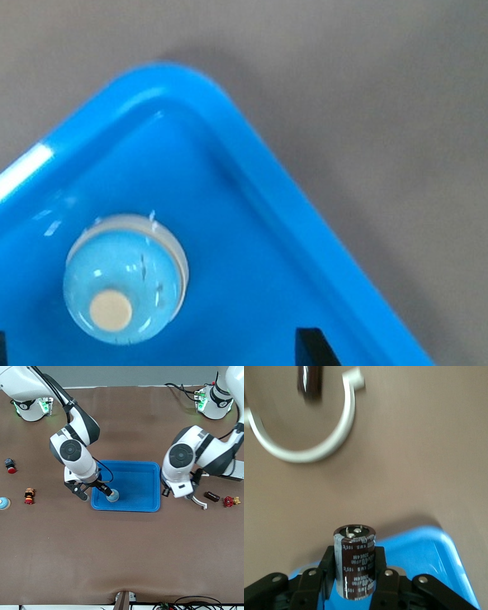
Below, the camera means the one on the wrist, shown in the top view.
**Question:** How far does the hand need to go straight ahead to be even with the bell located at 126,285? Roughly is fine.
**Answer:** about 6 centimetres

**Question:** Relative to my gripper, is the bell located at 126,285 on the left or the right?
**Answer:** left

